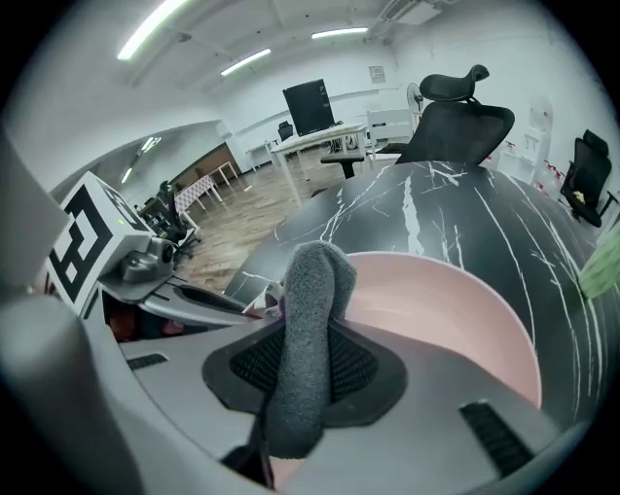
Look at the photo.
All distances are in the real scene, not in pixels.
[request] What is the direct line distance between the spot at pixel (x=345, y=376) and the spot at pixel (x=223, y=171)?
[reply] It comes to 6.37 metres.
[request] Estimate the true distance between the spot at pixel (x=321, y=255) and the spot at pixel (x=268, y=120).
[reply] 5.54 metres or so.
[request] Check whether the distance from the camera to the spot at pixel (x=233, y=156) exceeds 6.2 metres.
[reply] No.
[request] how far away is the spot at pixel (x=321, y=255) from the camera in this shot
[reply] Roughly 0.11 metres from the viewpoint.
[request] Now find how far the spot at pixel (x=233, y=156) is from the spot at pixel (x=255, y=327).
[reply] They're about 6.06 metres apart.
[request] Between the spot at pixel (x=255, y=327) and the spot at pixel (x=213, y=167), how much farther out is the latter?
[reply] Close to 4.47 metres.
